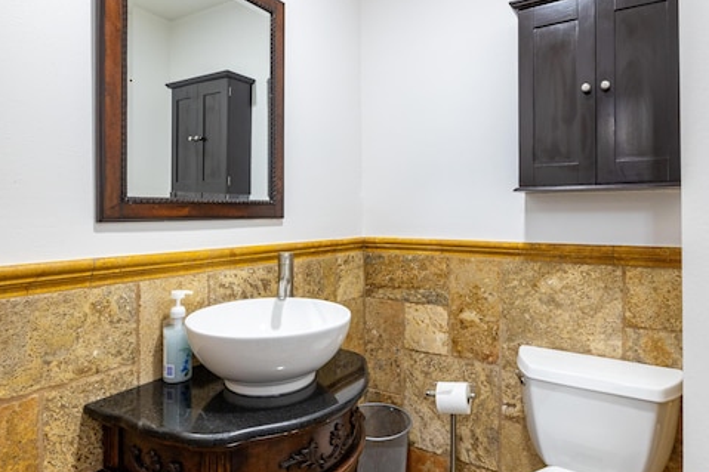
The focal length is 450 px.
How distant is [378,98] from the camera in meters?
2.21

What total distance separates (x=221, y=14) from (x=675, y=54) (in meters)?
1.50

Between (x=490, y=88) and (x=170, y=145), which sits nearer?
(x=170, y=145)

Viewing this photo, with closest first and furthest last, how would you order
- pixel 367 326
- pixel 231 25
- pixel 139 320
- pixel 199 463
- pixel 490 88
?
pixel 199 463 < pixel 139 320 < pixel 231 25 < pixel 490 88 < pixel 367 326

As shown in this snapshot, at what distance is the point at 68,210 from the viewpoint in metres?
1.18

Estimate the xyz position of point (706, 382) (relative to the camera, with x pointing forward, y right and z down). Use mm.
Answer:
(471, 373, 155)

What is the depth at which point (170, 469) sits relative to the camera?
1092 millimetres

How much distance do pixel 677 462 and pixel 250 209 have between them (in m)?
1.71

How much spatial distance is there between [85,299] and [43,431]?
0.31 metres

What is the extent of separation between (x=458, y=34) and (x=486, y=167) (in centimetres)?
61

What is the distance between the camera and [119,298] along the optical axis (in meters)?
1.27

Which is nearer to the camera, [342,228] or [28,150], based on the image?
[28,150]

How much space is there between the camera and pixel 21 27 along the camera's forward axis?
3.52 feet

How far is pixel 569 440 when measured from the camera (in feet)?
5.02

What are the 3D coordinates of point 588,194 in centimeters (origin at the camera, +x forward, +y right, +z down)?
(166, 88, -16)

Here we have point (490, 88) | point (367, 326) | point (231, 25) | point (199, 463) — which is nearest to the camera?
point (199, 463)

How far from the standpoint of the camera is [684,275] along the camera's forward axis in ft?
1.82

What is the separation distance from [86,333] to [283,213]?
0.79 metres

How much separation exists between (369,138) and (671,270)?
1.39 m

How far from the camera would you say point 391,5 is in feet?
7.04

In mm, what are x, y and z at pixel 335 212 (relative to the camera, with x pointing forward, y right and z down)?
(2096, -85, -113)

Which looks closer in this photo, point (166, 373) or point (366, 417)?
point (166, 373)

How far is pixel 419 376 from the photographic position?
6.85ft
